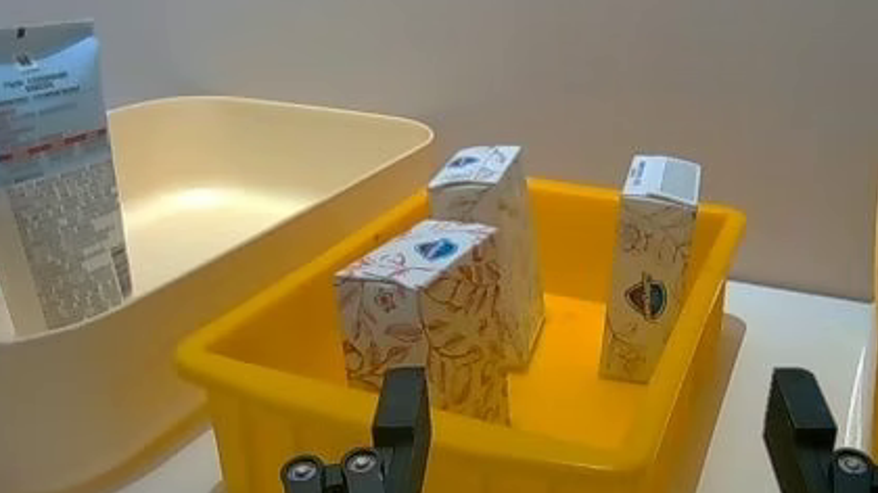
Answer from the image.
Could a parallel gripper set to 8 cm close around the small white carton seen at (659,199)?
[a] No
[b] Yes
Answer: [b] Yes
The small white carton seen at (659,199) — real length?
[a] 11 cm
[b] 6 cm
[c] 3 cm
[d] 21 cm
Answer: [a] 11 cm
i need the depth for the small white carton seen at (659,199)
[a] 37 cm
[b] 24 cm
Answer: [a] 37 cm
